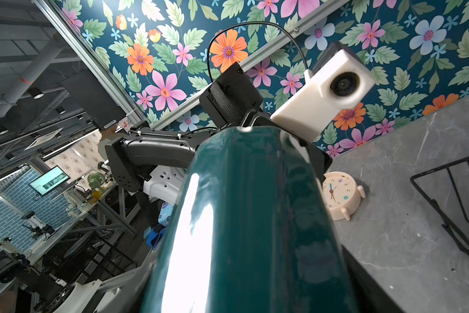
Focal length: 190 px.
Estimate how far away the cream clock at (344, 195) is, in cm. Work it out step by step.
Real span ≈ 12.5 cm
Endpoints: (340, 172), (349, 220)
Apparent span = √((349 − 340)² + (220 − 172)²) = 49 px
Depth = focal length × real span / apparent span = 190 × 12.5 / 49 = 48.5 cm
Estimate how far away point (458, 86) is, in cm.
57.6
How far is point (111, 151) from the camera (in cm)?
35.6
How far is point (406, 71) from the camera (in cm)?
57.1
